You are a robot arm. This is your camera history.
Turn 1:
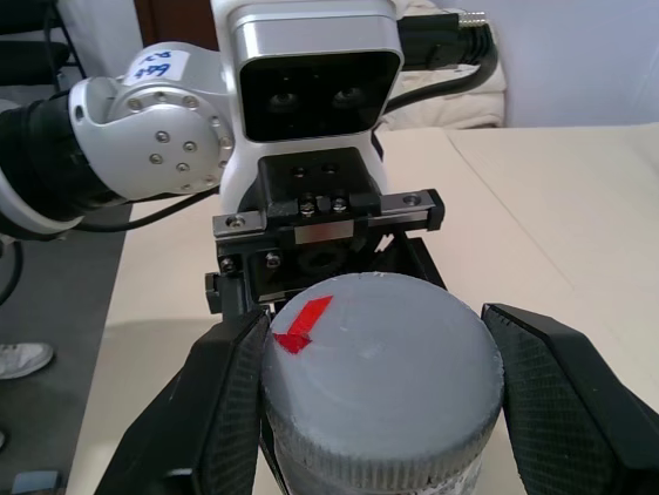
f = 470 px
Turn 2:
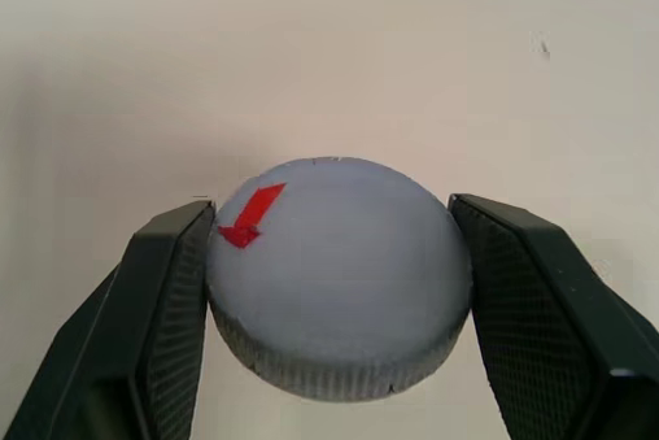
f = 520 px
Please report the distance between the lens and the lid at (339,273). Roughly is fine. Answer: That's 8 centimetres.
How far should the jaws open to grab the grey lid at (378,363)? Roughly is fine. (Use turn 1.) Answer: Roughly 5 centimetres.
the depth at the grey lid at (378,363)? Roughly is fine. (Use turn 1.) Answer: It's roughly 9 centimetres from the lens.
